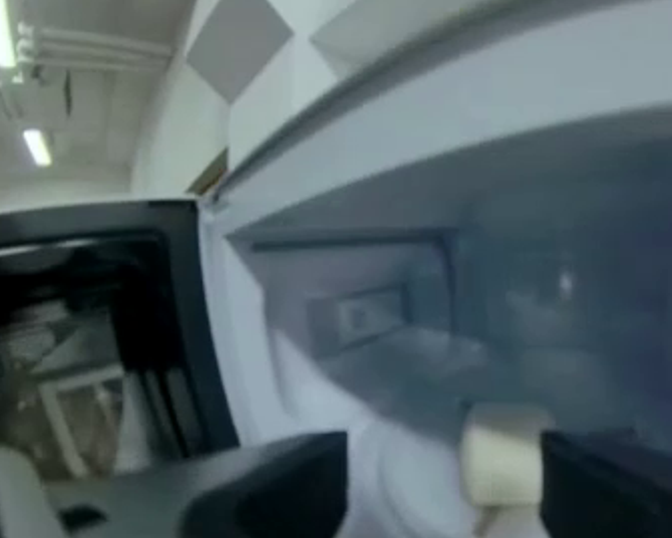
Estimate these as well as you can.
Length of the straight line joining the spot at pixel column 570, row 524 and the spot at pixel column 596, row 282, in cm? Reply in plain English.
Straight-line distance, the spot at pixel column 570, row 524 to the spot at pixel column 596, row 282: 27.0 cm.

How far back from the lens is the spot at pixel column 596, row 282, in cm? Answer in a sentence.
The spot at pixel column 596, row 282 is at a depth of 22.3 cm.

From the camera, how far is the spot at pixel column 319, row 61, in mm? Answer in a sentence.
The distance between the lens and the spot at pixel column 319, row 61 is 670 mm.

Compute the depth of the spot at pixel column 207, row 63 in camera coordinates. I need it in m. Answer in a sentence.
Relative to the camera, the spot at pixel column 207, row 63 sits at a depth of 0.839 m.

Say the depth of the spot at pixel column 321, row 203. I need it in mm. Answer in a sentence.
The estimated depth of the spot at pixel column 321, row 203 from the camera is 127 mm.

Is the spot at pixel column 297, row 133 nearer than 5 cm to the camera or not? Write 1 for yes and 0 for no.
0

